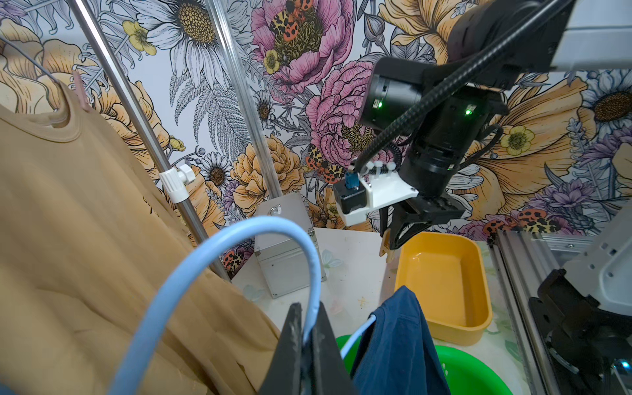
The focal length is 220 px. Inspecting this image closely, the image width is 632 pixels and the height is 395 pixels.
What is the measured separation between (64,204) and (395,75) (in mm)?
303

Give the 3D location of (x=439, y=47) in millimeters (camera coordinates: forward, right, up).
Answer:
(500, 294, 304)

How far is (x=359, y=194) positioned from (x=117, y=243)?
0.786ft

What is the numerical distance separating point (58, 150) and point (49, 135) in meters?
0.01

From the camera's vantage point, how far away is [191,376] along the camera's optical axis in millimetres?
227

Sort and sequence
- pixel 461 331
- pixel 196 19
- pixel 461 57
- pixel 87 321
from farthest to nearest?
pixel 196 19, pixel 461 331, pixel 461 57, pixel 87 321

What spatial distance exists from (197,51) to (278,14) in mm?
251

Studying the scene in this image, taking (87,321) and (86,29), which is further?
(86,29)

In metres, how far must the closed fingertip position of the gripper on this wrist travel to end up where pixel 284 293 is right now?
0.56

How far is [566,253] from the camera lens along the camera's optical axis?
0.52m

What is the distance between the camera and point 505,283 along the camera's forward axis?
1.625ft

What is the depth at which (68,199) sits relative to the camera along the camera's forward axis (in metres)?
0.17

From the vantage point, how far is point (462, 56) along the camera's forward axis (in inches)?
8.39

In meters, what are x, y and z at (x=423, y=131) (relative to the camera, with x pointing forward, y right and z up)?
(0.248, 0.127, 0.063)

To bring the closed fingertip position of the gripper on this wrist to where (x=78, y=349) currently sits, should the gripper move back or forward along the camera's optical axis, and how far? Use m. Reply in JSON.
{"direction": "forward", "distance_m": 0.023}

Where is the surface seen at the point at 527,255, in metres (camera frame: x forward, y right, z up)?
(0.542, 0.535, -0.147)

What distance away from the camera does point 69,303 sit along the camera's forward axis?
0.14 meters

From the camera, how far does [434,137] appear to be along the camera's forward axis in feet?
0.78

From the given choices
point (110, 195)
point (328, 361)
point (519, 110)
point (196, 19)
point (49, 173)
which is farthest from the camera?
point (196, 19)

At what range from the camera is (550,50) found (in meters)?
0.18

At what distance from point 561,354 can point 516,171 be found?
0.36 m

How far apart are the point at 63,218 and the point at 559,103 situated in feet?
2.58

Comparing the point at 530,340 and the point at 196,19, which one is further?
the point at 196,19

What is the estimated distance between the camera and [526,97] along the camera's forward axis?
47.7 centimetres

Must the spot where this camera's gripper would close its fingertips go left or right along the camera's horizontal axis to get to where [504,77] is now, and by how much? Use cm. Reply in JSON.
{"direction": "right", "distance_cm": 17.2}

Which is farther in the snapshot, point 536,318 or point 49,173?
point 536,318

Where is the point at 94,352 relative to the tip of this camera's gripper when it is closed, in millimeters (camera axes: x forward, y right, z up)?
(41, -132, -43)
